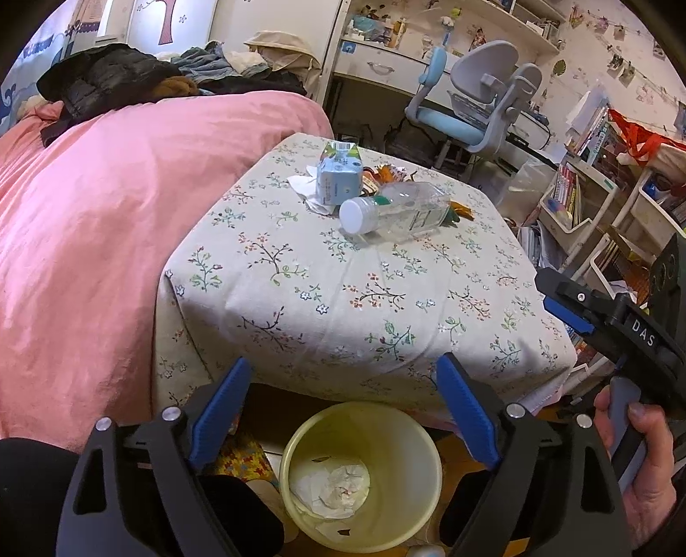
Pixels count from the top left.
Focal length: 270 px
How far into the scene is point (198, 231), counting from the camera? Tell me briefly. The distance between the lens and point (198, 231) is 23.4 cm.
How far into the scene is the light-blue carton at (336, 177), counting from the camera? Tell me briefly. The distance between the lens and the light-blue carton at (336, 177) is 28.2 cm.
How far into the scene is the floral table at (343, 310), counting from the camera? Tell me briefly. The distance between the lens and the floral table at (343, 310) is 21.3 cm.
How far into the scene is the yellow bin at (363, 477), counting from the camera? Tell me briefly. The distance between the lens and the yellow bin at (363, 477) is 41.7 cm.
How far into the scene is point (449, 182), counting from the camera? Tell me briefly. The distance between the lens and point (449, 182) is 55.0 cm.
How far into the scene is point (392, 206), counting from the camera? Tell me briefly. The distance between the lens and point (392, 206) is 28.2 cm.
